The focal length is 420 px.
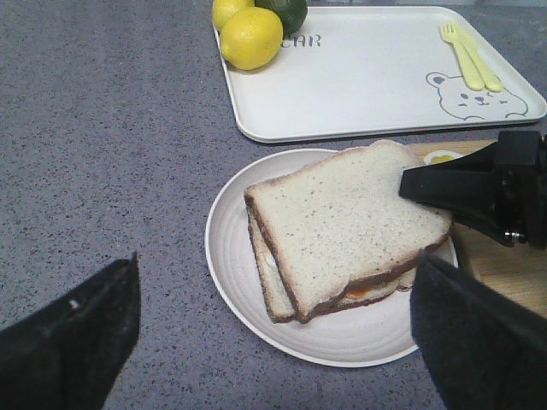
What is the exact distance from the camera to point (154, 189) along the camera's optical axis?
1.236 feet

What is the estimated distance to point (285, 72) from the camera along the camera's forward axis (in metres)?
0.51

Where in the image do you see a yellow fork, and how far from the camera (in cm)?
(467, 66), 55.2 cm

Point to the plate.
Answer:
(249, 316)

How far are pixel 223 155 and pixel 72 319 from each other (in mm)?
343

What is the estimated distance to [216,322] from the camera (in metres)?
0.30

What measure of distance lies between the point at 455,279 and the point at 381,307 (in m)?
0.25

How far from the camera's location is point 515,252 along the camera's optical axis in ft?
1.16

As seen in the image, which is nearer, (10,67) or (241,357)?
(241,357)

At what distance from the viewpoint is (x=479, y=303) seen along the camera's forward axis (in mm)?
79

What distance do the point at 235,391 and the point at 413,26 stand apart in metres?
0.56

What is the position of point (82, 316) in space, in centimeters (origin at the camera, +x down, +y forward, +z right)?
(2.4, 7.7, -3.5)

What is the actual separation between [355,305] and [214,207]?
0.434 ft

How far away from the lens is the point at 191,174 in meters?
0.39

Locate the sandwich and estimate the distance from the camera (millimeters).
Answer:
(269, 286), 307 millimeters

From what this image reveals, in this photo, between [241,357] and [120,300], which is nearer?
[120,300]

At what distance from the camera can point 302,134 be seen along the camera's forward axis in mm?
427

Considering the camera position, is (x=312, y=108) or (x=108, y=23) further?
(x=108, y=23)

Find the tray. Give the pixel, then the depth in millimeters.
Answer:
(367, 77), 525 millimeters

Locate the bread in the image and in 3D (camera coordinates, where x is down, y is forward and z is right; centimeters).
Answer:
(341, 222), at (2.7, 30.9, 5.0)

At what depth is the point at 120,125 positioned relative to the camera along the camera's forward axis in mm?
426

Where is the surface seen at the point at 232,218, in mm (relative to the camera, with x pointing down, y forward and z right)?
(27, 353, -36)
